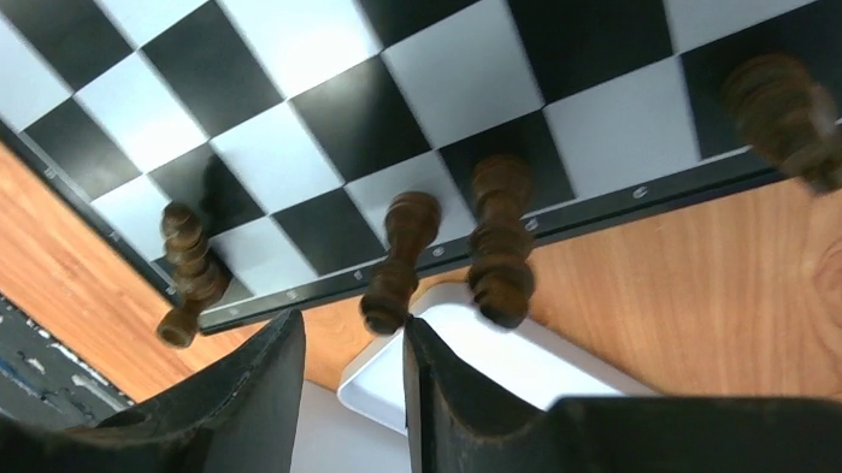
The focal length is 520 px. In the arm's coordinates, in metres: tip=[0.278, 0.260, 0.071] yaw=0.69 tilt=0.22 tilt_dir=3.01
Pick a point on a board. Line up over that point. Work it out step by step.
Board: pixel (272, 100)
Going straight down, the gripper lands at: (372, 241)
Gap right in the image ≈ -0.028 m
Gap up in the image ≈ 0.049 m
Image right, in the arm's axes = (cos(yaw), sin(yaw)) = (cos(0.69), sin(0.69)) = (0.771, 0.637)
Image up, in the arm's axes = (-sin(yaw), cos(yaw)) = (-0.637, 0.771)
Move = gap right · image right + gap up · image up = -0.028 · (0.771, 0.637) + 0.049 · (-0.637, 0.771) = (-0.053, 0.020) m
New position = tip + move = (0.278, 0.260) + (-0.053, 0.020) = (0.225, 0.280) m
Length of the move = √((-0.053)² + 0.020²) = 0.057 m
Lined up already (within 0.02 m)? 0.057 ≥ 0.02, so no
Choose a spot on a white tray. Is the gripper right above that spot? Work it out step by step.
White tray: pixel (528, 359)
Going straight down, the gripper lands at: (372, 241)
Gap right in the image ≈ 0.065 m
Gap up in the image ≈ -0.069 m
Image right, in the arm's axes = (cos(yaw), sin(yaw)) = (cos(0.69), sin(0.69)) = (0.771, 0.637)
Image up, in the arm's axes = (-sin(yaw), cos(yaw)) = (-0.637, 0.771)
Move = gap right · image right + gap up · image up = 0.065 · (0.771, 0.637) + (-0.069) · (-0.637, 0.771) = (0.094, -0.012) m
New position = tip + move = (0.278, 0.260) + (0.094, -0.012) = (0.372, 0.248) m
Length of the move = √(0.094² + (-0.012)²) = 0.095 m
Lined up (within 0.02 m)? 0.095 ≥ 0.02, so no
